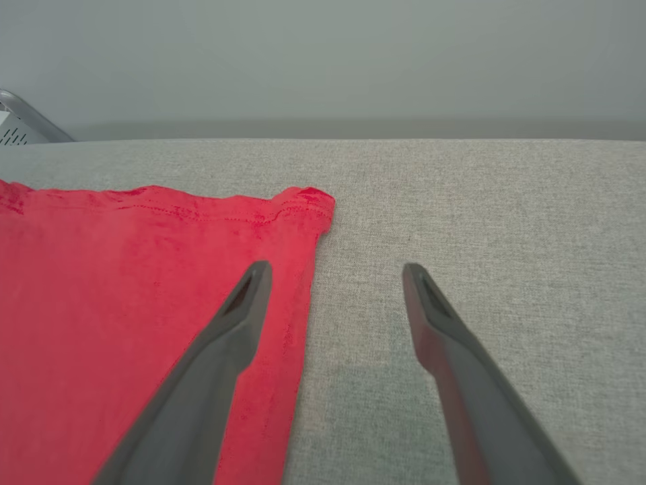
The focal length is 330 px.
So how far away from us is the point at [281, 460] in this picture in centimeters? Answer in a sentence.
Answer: Seen from the camera, the point at [281, 460] lies at a depth of 15.3 centimetres.
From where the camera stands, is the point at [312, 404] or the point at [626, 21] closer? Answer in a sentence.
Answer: Weighing the point at [312, 404] against the point at [626, 21] for camera distance, the nearer is the point at [312, 404].
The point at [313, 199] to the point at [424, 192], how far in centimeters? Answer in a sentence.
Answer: distance from the point at [313, 199] to the point at [424, 192] is roughly 7.2 centimetres
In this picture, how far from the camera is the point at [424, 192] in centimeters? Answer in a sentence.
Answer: As far as I can tell, the point at [424, 192] is 21.1 centimetres from the camera.
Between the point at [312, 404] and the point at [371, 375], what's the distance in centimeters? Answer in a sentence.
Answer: The distance of the point at [312, 404] from the point at [371, 375] is about 3.2 centimetres.
